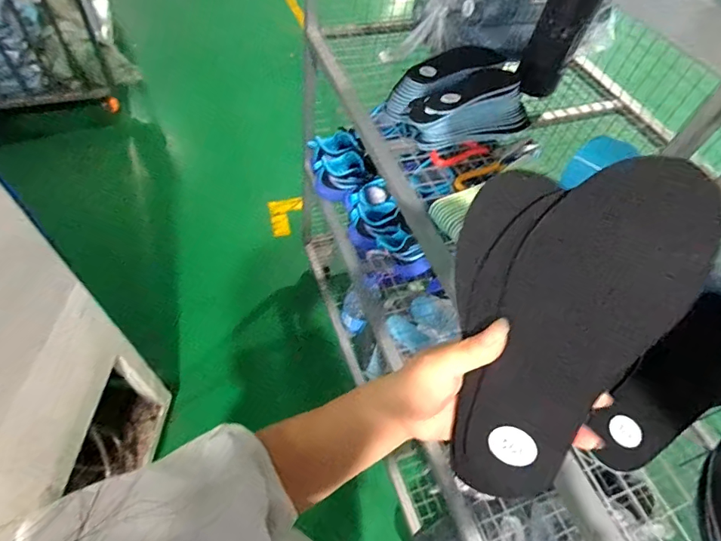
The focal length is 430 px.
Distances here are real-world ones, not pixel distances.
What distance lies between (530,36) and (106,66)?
6.396 ft

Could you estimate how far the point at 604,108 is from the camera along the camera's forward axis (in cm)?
82.4

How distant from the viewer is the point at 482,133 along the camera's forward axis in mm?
715

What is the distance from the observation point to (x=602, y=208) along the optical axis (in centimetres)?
23.4

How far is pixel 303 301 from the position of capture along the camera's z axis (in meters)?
1.574

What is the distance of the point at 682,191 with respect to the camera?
0.217 metres

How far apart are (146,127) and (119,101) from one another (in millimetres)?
165

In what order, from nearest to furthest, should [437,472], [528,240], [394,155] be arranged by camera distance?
[528,240] → [394,155] → [437,472]

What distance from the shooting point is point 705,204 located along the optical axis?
213 mm

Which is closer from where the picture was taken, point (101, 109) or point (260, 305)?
point (260, 305)

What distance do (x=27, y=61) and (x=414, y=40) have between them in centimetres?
181.7

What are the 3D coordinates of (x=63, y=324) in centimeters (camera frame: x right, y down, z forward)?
(-47.2, 8.5, 65.3)

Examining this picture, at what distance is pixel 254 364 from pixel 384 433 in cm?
114.2

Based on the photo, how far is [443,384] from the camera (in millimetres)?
276

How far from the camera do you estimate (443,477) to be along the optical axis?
0.797m

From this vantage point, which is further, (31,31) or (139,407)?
(31,31)

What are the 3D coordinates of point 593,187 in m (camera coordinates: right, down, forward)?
(0.124, -0.044, 0.233)

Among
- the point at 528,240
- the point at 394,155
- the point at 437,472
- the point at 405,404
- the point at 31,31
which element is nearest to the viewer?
the point at 528,240

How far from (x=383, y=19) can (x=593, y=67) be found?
44.6 cm

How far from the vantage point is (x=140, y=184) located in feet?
6.427

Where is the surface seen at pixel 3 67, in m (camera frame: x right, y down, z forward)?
(-1.415, -0.803, 1.578)

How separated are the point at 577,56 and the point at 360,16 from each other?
1.523ft

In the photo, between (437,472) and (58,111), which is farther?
(58,111)
